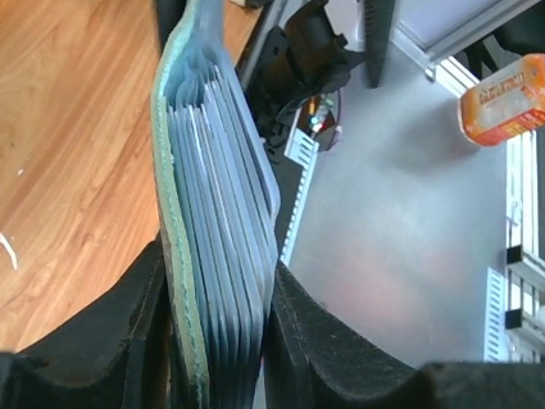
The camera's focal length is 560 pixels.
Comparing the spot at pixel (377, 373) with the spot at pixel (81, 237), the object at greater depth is the spot at pixel (81, 237).
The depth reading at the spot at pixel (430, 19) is 35.8 inches.
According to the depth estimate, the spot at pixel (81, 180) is 19.7 inches from the camera.
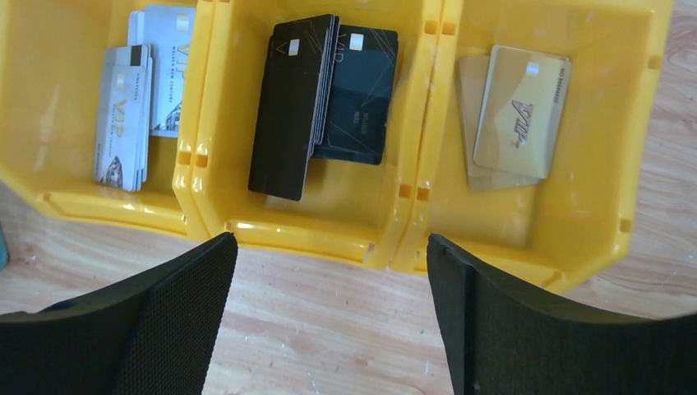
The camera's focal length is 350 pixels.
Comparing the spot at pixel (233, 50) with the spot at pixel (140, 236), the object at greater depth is the spot at pixel (140, 236).
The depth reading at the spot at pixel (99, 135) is 10.2 inches.
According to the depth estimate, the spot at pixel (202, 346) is 4.5 inches from the camera.
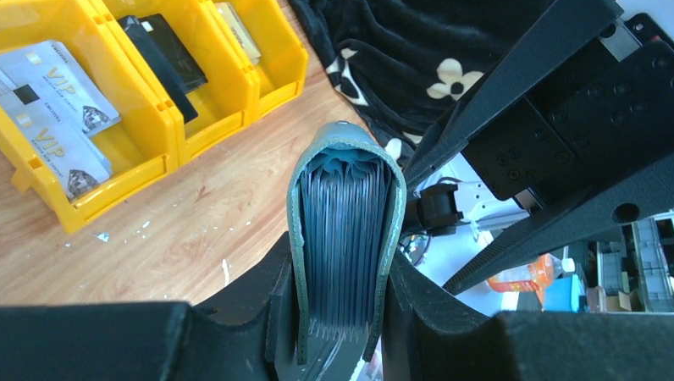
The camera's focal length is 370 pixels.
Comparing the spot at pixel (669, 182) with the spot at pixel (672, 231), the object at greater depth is the spot at pixel (672, 231).
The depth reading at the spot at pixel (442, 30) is 22.4 inches.
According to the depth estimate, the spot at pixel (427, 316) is 2.8 inches from the camera.
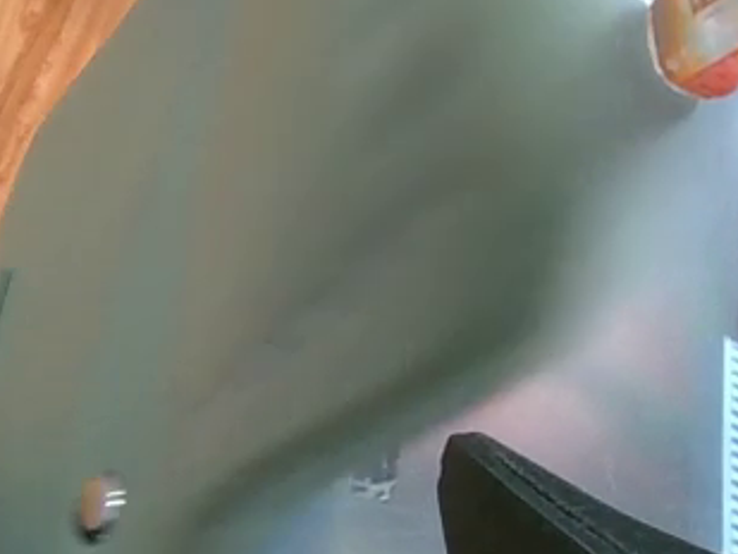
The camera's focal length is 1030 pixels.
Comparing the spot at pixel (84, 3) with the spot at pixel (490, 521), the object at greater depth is the spot at pixel (84, 3).
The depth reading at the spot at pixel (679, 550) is 4.2 inches.
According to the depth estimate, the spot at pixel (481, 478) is 5.3 inches from the camera.
